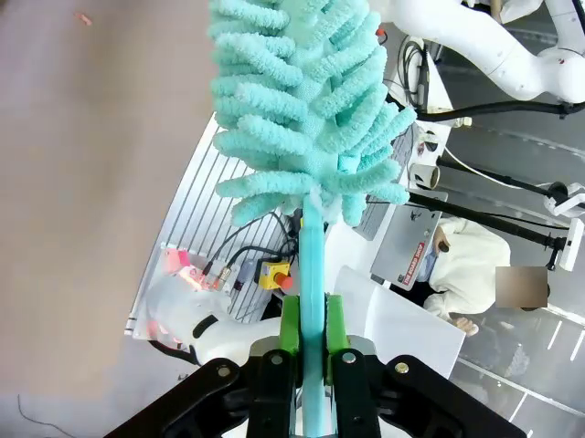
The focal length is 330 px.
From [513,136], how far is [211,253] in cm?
244.5

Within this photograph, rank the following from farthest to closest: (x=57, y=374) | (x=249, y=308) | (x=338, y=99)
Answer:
1. (x=249, y=308)
2. (x=57, y=374)
3. (x=338, y=99)

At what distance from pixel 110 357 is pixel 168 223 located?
0.271 metres

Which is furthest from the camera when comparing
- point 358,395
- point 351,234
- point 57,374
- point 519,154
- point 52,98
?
point 519,154

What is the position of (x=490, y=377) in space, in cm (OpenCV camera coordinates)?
(127.5, 94.1, 180.8)

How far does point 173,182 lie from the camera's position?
52.4 centimetres

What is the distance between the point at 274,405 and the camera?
83mm

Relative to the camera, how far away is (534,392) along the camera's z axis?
5.260 ft

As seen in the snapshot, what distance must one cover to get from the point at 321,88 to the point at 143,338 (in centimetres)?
58.6

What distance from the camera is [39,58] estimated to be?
298 mm

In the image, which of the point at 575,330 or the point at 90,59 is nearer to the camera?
the point at 90,59

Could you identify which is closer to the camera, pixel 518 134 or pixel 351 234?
pixel 351 234

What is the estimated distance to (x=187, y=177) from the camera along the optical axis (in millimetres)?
543

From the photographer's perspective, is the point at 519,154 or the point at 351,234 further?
the point at 519,154

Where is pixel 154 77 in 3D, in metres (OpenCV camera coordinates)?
(-0.225, -0.249, 0.441)

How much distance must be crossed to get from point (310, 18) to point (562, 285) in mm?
2238

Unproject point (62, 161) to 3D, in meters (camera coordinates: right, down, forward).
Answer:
(-0.334, -0.105, 0.375)

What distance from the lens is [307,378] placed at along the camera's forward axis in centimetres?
12.0

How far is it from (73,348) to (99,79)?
431 millimetres

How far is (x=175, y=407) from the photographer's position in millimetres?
80

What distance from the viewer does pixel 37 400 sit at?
39.6 centimetres

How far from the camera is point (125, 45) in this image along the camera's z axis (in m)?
0.387

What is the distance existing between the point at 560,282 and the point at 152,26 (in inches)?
90.13
